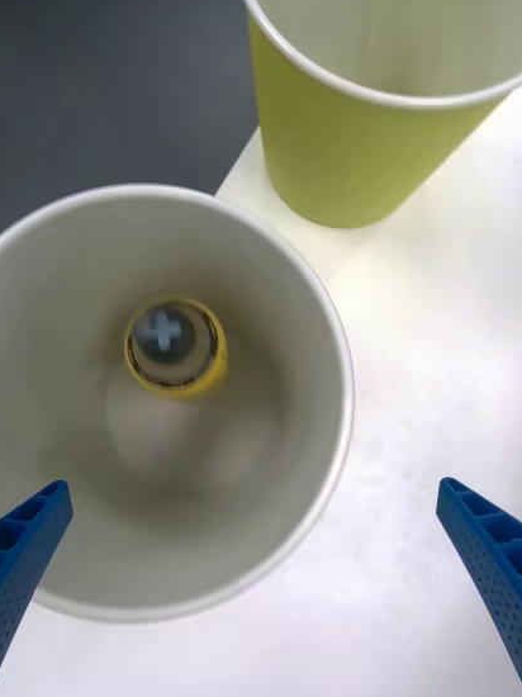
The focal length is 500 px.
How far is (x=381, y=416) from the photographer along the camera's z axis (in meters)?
0.465

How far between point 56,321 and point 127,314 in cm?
7.5

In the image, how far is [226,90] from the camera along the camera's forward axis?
0.537 metres

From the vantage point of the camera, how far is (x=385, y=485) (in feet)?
1.493

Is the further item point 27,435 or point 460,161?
point 460,161

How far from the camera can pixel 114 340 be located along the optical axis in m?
0.425

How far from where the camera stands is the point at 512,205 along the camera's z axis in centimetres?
50.5

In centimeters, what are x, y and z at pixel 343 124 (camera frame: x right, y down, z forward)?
(5.0, -13.4, 29.9)

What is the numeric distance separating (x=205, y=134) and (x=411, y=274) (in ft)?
0.851

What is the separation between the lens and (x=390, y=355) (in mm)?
475

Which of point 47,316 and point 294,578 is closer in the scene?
point 47,316

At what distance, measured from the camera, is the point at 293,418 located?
36.3cm

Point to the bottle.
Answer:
(174, 346)

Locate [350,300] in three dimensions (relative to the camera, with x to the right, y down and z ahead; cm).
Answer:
(8.6, -4.6, 48.2)

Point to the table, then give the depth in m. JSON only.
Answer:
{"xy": [401, 578], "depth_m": 0.442}

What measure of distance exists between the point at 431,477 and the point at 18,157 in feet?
1.769

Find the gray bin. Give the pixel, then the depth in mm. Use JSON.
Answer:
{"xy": [299, 312], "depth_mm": 277}

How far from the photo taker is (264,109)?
37.1 centimetres

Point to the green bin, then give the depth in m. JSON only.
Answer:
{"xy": [360, 134], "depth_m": 0.304}

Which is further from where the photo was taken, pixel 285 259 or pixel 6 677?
pixel 6 677

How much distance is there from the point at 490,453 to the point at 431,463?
58 mm
